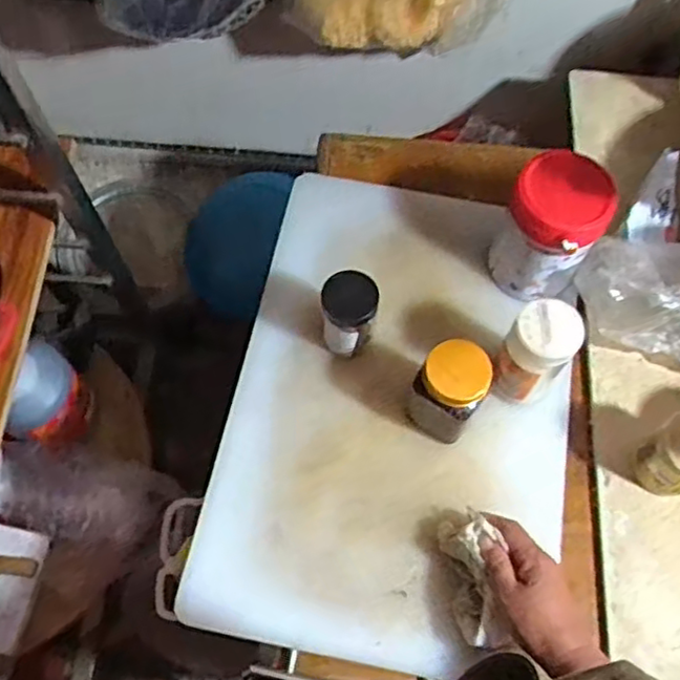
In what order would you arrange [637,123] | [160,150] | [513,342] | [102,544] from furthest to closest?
[160,150], [102,544], [637,123], [513,342]

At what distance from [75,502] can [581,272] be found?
2.626 feet

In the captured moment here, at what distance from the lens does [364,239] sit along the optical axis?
0.819 meters

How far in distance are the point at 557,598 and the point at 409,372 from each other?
26.6cm

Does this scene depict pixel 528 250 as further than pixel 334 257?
No

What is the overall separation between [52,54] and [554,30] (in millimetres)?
740

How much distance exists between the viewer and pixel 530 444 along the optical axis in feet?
2.436

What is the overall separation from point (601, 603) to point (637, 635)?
3.9 cm

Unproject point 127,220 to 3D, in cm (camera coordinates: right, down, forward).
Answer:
(-41.5, -23.2, 140.0)

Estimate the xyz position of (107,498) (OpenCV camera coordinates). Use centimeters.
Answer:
(-35.3, 24.2, 109.1)

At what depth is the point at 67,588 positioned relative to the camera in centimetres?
112.1

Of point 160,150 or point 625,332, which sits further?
point 160,150

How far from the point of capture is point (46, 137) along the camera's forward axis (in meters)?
0.829

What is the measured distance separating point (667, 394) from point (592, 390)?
0.272ft

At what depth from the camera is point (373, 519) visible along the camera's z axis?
2.319ft

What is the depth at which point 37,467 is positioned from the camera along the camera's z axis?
42.39 inches

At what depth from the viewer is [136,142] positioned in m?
1.356

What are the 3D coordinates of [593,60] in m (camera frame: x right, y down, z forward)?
(0.371, -0.409, 1.050)

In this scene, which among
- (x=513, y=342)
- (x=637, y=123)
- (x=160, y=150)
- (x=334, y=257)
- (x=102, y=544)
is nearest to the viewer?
(x=513, y=342)

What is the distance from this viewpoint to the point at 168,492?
1.090 metres

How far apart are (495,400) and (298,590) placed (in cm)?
27.3

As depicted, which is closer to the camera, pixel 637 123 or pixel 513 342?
pixel 513 342

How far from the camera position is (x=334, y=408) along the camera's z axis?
2.471 ft
